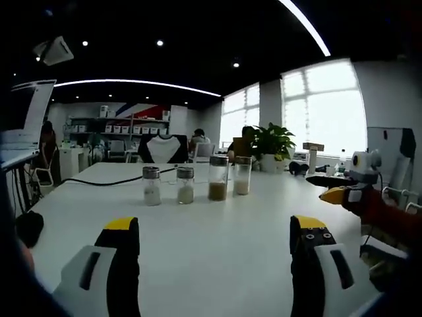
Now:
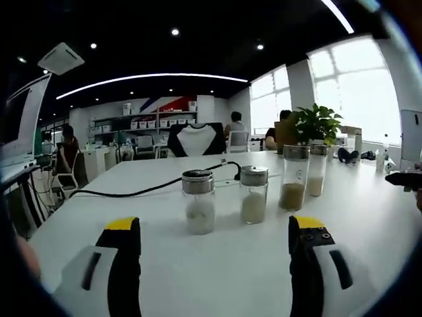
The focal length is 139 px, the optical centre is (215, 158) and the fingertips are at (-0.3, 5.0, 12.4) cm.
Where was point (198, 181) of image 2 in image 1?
[152, 172]
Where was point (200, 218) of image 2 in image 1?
[151, 194]
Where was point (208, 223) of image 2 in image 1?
[156, 198]
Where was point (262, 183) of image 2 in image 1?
[189, 177]
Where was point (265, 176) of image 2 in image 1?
[191, 172]
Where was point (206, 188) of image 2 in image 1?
[155, 176]
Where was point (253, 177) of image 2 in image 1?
[184, 172]
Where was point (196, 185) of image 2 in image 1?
[150, 173]
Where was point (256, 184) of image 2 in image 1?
[186, 177]
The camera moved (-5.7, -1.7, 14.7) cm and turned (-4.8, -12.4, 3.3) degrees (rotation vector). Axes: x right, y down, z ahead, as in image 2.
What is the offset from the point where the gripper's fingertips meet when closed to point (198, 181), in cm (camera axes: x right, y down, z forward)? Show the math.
Same point in image 1: (152, 172)
Lens distortion: too large to triangulate
Depth ~ 17.0 cm
Right of the camera ~ -2.2 cm
Down from the camera ~ 3.0 cm
Offset = (right, down, depth) - fingertips = (-2.2, 3.0, 17.0) - (-0.3, 5.0, 12.4) = (-1.9, -2.0, 4.6) cm
Would the fingertips close on that exact spot? no
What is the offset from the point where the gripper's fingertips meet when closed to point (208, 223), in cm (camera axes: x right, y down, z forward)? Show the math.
Same point in image 1: (156, 198)
Lens distortion: small
Without the rotation = (156, 198) rotated by (4.8, 12.4, -3.3) degrees = (192, 186)
Parallax in y = 186 - 223 = -37 px
Pixels from centre = 186 - 158 = 28 px
Depth = (focal length * move down - pixels from centre * move ahead) / parallax = (139 * (-1.7) - 28 * 14.7) / (-37) = (-236.3 - 411.6) / (-37) = -647.9 / (-37) = 17.5 cm
Right of the camera ~ -1.0 cm
Down from the camera ~ 8.9 cm
Offset = (right, down, depth) - fingertips = (-1.0, 8.9, 17.5) - (-0.3, 5.0, 12.4) = (-0.7, 3.9, 5.1) cm
Would the fingertips close on that exact spot? no
